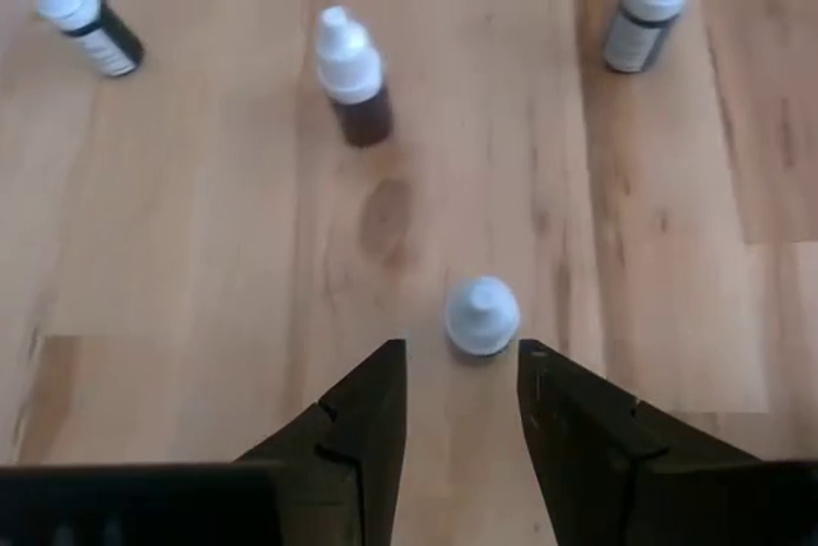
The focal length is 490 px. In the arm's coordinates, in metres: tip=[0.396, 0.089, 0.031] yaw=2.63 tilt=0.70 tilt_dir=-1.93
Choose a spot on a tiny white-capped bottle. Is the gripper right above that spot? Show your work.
Tiny white-capped bottle: at (480, 316)
Spot straight below the gripper: (472, 378)
Gap right in the picture ~ 0.003 m
Gap up in the picture ~ 0.007 m
Picture right, in the arm's axes = (cos(yaw), sin(yaw)) = (cos(2.63), sin(2.63)) = (-0.872, 0.490)
Picture up, in the arm's axes = (-sin(yaw), cos(yaw)) = (-0.490, -0.872)
Move = gap right * picture right + gap up * picture up = 0.003 * (-0.872, 0.490) + 0.007 * (-0.490, -0.872) = (-0.006, -0.005) m
Target = tip + move = (0.396, 0.089) + (-0.006, -0.005) = (0.390, 0.084) m
Length of the move = sqrt((-0.006)**2 + (-0.005)**2) = 0.008 m
Lined up (within 0.02 m)? 0.008 < 0.02, so yes
